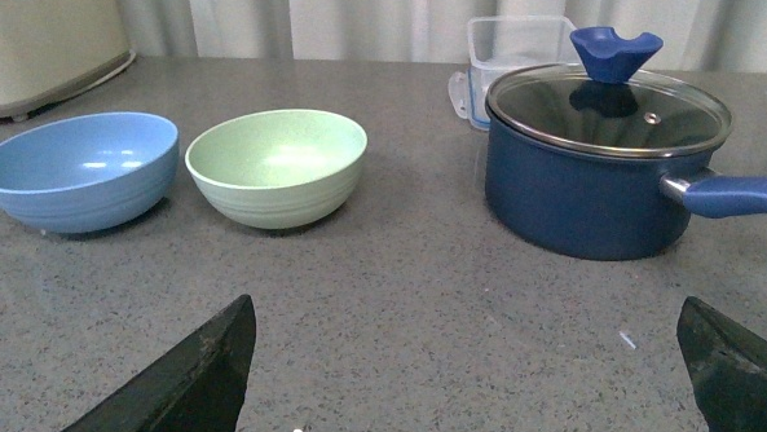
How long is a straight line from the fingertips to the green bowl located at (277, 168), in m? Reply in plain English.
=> Right now, the green bowl located at (277, 168) is 0.372 m from the gripper tips.
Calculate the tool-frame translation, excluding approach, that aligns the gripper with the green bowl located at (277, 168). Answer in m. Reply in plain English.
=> The in-plane displacement from the gripper axis to the green bowl located at (277, 168) amounts to 0.128 m to the left and 0.136 m down.
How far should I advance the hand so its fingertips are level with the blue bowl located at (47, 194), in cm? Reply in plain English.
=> The forward distance from the fingertips along the approach axis to the blue bowl located at (47, 194) is 21.0 cm.
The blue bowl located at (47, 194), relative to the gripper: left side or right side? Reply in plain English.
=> The blue bowl located at (47, 194) is positioned to the gripper's left.
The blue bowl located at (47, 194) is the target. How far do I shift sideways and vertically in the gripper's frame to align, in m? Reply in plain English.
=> In the tool frame, pointing the fingers straight at the blue bowl located at (47, 194) calls for a shift of 0.247 m to the left and 0.097 m down.
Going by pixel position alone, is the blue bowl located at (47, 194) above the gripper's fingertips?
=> Yes.
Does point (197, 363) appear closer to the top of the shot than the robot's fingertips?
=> No.
